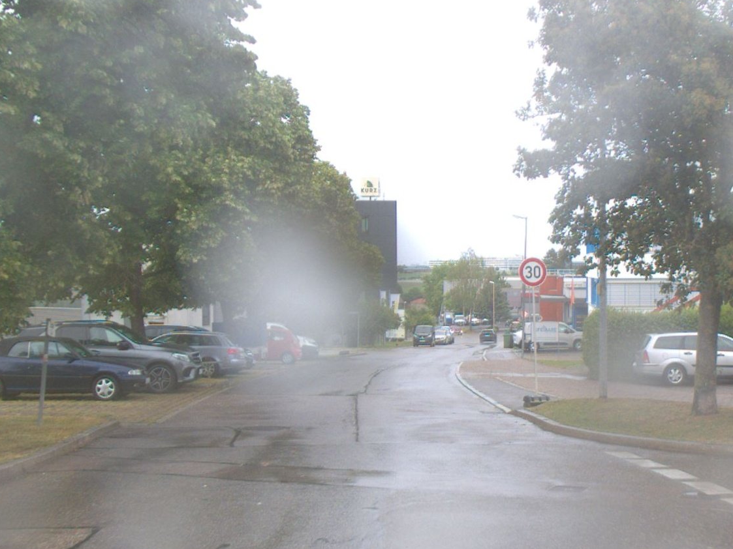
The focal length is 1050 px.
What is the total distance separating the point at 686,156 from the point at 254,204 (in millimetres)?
14051

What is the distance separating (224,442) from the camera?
1500 centimetres

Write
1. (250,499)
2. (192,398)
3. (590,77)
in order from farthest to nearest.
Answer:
(192,398), (590,77), (250,499)

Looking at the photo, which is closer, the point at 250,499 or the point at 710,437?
the point at 250,499

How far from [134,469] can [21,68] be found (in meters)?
4.68

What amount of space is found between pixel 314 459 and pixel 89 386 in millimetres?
12925

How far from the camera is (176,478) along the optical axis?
10.7 metres

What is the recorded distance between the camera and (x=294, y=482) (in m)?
10.3

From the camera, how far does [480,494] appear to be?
9146 millimetres

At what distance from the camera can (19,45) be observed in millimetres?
12771

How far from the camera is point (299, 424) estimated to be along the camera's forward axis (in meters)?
17.6

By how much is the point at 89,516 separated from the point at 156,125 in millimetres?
6337

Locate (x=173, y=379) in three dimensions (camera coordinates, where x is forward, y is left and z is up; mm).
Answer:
(26453, 4753, -2506)

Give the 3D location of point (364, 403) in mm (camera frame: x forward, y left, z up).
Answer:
(22766, 37, -2671)

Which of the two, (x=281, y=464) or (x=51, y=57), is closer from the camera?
(x=281, y=464)

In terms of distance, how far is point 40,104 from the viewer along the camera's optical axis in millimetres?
13632

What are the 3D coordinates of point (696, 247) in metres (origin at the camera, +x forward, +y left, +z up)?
(14.87, -4.73, 0.37)

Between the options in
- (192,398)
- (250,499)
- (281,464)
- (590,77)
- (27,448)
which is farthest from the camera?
(192,398)

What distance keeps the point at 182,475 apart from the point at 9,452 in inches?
124

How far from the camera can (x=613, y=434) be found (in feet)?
48.2

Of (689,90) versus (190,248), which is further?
(190,248)

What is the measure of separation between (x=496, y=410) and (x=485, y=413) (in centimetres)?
148

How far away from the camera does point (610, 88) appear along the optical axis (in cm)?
1347
